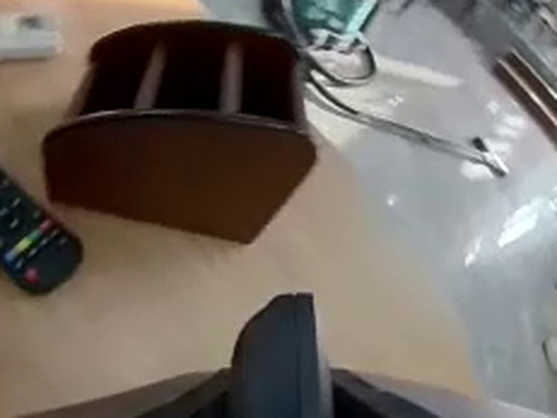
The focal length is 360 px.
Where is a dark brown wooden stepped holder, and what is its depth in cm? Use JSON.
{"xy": [184, 129], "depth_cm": 18.2}
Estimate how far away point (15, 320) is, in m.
0.18
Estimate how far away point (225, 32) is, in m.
0.24
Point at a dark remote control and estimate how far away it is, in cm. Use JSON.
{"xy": [27, 245], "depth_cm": 19.6}
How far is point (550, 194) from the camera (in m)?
1.91
